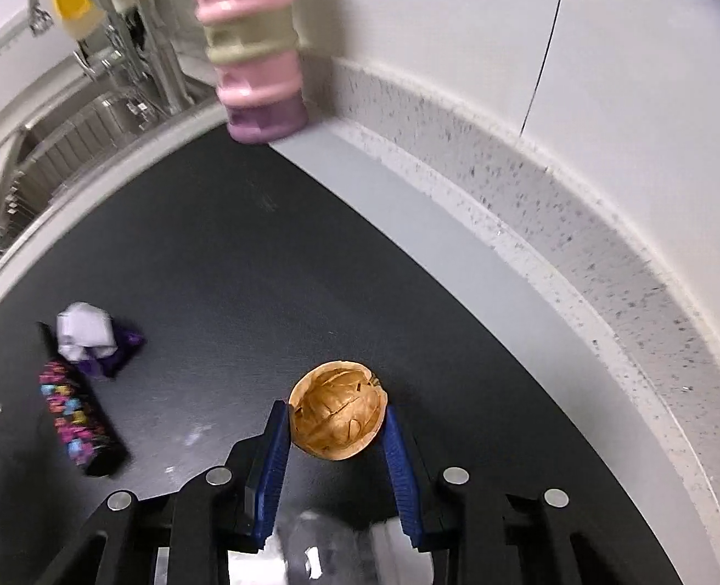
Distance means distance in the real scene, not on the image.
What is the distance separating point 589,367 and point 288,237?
0.680ft

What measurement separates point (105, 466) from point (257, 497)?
0.467 ft

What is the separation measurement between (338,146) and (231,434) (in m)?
0.23

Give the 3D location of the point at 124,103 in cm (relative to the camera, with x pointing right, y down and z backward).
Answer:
(-39.9, -35.1, -41.7)

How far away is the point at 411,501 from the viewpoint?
71 millimetres

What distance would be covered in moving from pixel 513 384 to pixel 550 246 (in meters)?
0.09

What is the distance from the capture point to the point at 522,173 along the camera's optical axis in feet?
0.59

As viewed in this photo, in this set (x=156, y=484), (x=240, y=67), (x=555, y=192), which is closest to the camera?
(x=156, y=484)

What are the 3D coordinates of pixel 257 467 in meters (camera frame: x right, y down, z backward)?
(-0.027, 0.046, -0.077)

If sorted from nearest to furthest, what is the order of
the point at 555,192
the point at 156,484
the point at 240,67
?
the point at 156,484, the point at 555,192, the point at 240,67

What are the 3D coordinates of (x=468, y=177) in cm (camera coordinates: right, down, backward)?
(7.6, -8.2, -22.0)

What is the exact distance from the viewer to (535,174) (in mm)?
174

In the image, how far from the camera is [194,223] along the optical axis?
22.4cm

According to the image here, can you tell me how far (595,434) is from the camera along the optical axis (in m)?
0.15

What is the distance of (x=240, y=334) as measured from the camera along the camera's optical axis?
0.588 feet

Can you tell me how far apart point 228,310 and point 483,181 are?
18.4 cm

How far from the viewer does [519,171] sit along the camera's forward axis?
18.2 centimetres

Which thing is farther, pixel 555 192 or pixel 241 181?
pixel 241 181

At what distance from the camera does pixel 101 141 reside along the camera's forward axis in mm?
464

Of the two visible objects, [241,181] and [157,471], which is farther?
[241,181]

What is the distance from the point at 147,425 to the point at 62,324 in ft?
0.28

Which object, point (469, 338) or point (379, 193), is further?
point (379, 193)

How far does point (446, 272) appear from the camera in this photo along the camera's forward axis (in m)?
0.20
